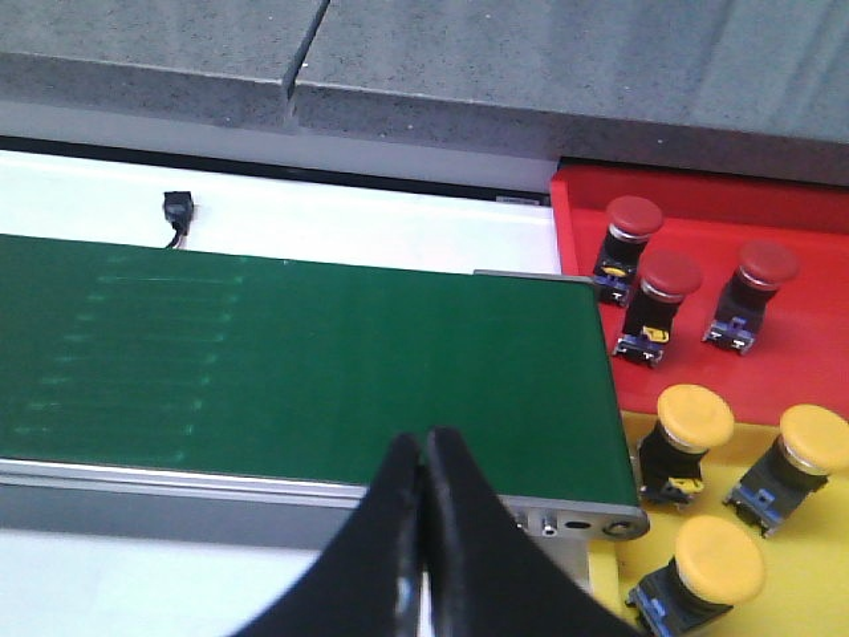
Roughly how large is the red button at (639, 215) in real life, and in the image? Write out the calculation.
Physical span: about 3.5 cm
Edges: (609, 215), (662, 215)
Span in pixels = 662 - 609 = 53 px
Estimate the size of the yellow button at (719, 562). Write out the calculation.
Physical span: about 3.5 cm
Edges: (716, 603), (724, 520)
Span in pixels = sqrt((724 - 716)^2 + (603 - 520)^2) = 83 px
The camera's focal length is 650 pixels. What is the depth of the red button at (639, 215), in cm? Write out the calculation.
Distance from the camera = focal length * physical span / span in pixels = 650 * 3.5 / 53 = 42.9 cm
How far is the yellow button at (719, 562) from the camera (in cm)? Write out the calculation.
Distance from the camera = focal length * physical span / span in pixels = 650 * 3.5 / 83 = 27.4 cm
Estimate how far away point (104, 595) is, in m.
0.325
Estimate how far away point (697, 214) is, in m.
0.561
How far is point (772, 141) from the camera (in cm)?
50.1
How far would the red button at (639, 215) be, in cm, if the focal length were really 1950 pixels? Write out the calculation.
Distance from the camera = focal length * physical span / span in pixels = 1950 * 3.5 / 53 = 128.8 cm
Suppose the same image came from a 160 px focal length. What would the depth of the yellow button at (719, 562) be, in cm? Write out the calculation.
Distance from the camera = focal length * physical span / span in pixels = 160 * 3.5 / 83 = 6.7 cm
